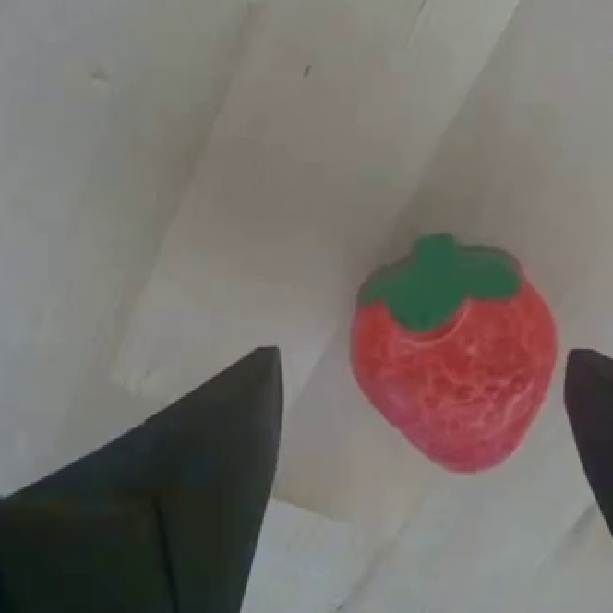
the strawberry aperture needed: 4 centimetres
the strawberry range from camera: 11 centimetres
